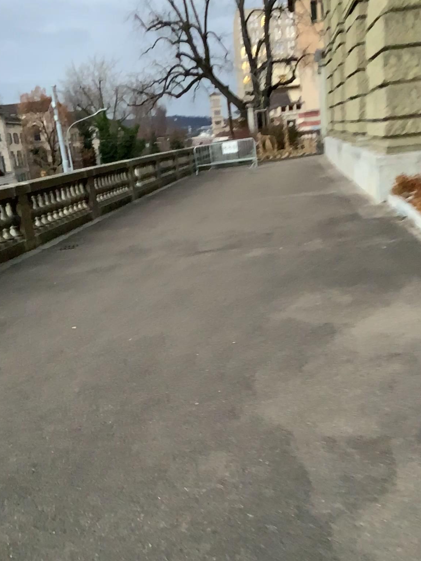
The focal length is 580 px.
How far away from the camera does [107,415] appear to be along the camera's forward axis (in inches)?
123

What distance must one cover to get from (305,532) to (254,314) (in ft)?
7.91

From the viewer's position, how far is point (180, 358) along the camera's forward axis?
379 centimetres

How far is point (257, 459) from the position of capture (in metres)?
2.56

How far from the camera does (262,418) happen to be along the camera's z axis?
290cm

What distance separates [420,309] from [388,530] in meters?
2.24

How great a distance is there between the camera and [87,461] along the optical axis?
2702mm

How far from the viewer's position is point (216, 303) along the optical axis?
4794 mm

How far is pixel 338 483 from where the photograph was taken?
7.59 ft

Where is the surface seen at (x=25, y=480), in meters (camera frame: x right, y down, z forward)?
(-0.84, 0.91, 2.62)

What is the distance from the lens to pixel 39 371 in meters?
3.89

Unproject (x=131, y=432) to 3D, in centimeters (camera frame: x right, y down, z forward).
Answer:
(-40, 76, 293)

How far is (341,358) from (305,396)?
50 cm

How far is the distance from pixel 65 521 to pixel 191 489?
51cm

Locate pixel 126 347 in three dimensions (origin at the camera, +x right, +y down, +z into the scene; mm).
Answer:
(-600, 477, 4111)

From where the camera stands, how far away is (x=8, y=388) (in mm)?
3705

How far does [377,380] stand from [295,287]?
6.02 feet
